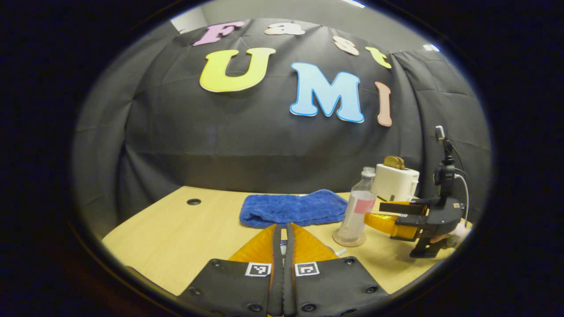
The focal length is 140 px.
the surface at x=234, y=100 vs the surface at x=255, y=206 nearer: the surface at x=255, y=206
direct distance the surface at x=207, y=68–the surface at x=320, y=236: 88 cm
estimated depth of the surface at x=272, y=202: 47 cm
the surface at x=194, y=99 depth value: 48 cm
